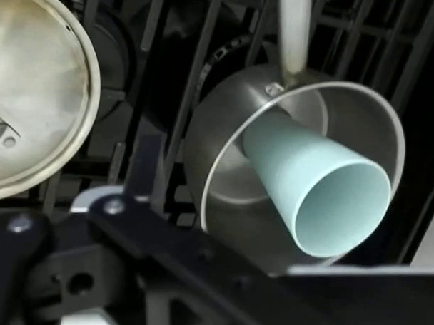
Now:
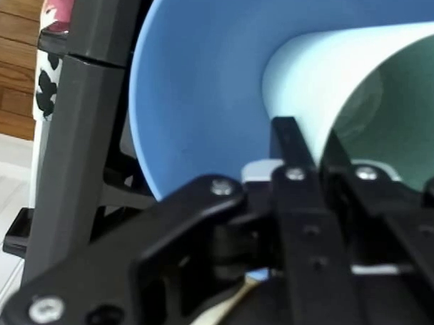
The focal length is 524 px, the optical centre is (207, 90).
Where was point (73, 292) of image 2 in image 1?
on the gripper
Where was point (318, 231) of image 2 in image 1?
on the gripper
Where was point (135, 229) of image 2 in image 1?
on the gripper
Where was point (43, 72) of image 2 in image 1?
out of view
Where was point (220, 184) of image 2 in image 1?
on the gripper
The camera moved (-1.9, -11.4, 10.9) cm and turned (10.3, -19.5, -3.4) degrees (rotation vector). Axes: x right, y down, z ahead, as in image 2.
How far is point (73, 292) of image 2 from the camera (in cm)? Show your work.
In image 1: it moves with the camera, so can't triangulate
Depth ~ 8.8 cm
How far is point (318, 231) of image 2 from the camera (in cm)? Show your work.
In image 1: it moves with the camera, so can't triangulate
Depth ~ 9.8 cm
